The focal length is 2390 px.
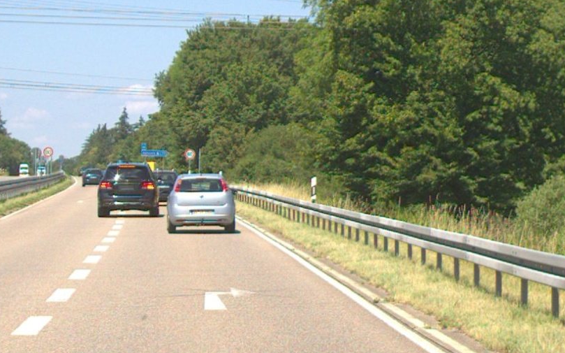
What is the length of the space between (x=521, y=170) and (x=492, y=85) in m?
2.88

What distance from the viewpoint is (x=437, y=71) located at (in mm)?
78011

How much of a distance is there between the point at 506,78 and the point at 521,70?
3.39ft

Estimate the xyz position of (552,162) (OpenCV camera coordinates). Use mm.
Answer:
(8872, -460, 79123)

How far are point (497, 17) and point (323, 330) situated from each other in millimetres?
55521

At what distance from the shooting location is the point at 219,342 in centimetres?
2130

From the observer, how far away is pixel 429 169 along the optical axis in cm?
7763

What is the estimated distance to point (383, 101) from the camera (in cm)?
7927

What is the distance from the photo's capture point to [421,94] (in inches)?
3114

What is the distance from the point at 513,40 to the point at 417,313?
5354cm

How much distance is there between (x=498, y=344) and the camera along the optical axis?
2101 centimetres

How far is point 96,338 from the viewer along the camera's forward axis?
21706 millimetres

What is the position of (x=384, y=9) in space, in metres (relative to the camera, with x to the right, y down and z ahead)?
(3.34, -5.44, 78.80)

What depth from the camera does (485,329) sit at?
74.5 ft

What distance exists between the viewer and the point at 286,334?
22361 mm

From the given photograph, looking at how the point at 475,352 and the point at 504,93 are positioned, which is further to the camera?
the point at 504,93

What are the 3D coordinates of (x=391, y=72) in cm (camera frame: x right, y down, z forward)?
(362, -343, 7965)

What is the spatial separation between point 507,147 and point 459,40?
3.74 metres

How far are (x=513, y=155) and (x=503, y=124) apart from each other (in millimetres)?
1080
